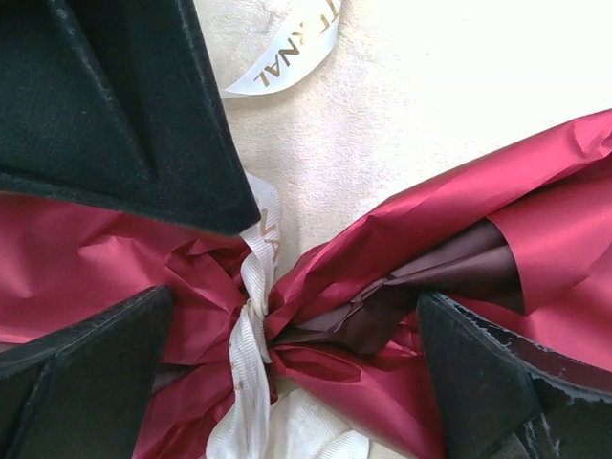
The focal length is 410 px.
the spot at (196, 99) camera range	11.7 cm
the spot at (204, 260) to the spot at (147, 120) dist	6.2 cm
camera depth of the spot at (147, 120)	11.4 cm
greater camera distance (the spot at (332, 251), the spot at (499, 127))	the spot at (499, 127)
